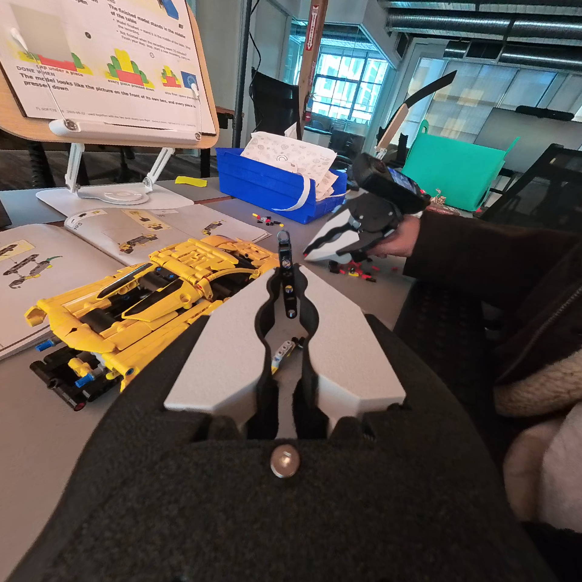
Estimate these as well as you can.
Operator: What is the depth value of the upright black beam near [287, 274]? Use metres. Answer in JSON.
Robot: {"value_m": 0.141}
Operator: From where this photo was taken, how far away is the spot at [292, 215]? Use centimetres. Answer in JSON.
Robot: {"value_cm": 57.7}
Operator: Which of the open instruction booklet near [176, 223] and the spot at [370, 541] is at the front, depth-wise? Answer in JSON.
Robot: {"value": "spot at [370, 541]"}
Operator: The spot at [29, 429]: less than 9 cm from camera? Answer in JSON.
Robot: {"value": false}
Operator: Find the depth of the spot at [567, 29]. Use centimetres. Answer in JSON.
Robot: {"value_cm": 354.6}
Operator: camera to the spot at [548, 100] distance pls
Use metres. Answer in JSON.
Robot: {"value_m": 4.781}
